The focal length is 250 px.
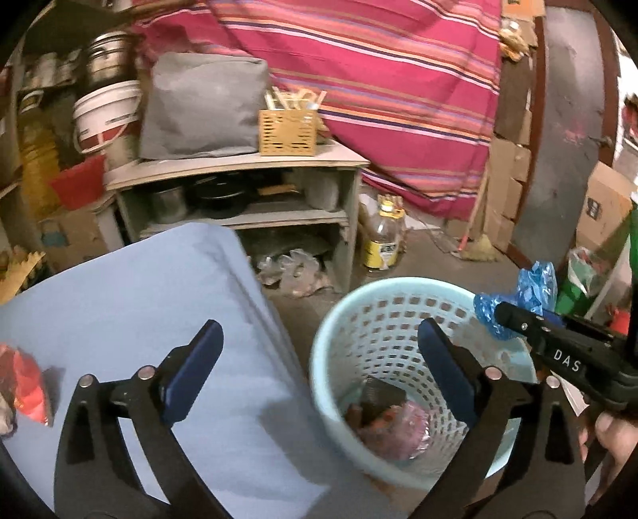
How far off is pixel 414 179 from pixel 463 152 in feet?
1.166

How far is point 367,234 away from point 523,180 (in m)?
1.086

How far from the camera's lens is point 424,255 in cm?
125.5

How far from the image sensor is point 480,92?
881 millimetres

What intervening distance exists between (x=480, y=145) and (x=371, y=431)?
1460mm

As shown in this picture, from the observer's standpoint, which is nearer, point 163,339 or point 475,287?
point 163,339

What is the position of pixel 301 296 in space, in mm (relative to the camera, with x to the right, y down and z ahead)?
(-69, 165, 960)

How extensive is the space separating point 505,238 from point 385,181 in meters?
0.925

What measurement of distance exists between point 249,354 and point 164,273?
0.193 meters

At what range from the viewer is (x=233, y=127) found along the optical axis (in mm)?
599

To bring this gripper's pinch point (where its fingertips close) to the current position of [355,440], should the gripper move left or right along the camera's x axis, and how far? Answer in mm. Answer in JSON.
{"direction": "right", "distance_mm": 26}

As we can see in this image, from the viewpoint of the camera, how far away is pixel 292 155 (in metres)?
0.631

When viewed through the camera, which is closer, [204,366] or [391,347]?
[204,366]

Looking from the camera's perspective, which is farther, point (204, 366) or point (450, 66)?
point (450, 66)

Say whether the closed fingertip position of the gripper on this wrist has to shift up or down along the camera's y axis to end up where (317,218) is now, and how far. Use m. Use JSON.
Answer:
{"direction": "up", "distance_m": 0.145}

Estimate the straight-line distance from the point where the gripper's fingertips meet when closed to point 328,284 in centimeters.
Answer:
85.8

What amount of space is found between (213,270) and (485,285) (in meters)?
1.260

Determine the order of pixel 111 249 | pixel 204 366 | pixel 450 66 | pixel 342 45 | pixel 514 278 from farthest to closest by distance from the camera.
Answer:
pixel 514 278 → pixel 450 66 → pixel 342 45 → pixel 111 249 → pixel 204 366

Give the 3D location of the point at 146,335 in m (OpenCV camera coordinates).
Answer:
(-0.198, 0.093, 0.220)

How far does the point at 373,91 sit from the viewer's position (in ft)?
2.717

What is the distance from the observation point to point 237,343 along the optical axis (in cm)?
22.7

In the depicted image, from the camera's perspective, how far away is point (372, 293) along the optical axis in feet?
0.915

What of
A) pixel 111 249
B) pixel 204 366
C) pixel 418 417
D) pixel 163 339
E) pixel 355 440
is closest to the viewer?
pixel 204 366

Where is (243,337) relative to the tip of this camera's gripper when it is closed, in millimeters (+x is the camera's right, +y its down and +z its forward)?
(-78, 50, 104)

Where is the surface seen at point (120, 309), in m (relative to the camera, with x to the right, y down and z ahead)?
(-0.265, 0.074, 0.242)

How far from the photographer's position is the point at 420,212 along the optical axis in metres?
1.328

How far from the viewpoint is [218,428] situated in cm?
15.4
